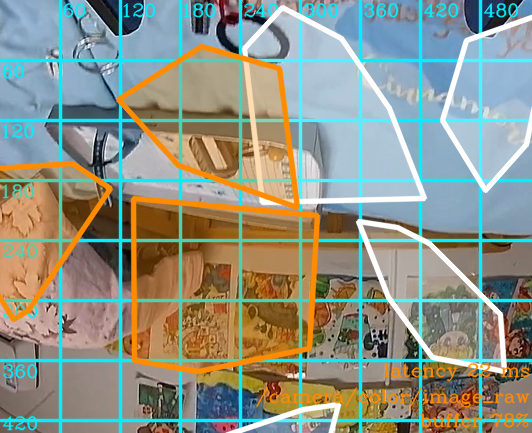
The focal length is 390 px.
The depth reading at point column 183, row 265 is one hundred twenty-one centimetres.
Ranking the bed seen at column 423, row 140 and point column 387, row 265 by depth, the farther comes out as point column 387, row 265.
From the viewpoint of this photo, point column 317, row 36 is twenty-six centimetres away.
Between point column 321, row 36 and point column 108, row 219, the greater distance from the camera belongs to point column 108, row 219.
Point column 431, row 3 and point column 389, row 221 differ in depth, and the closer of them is point column 431, row 3.
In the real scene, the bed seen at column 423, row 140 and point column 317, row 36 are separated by fifteen centimetres, point to point.
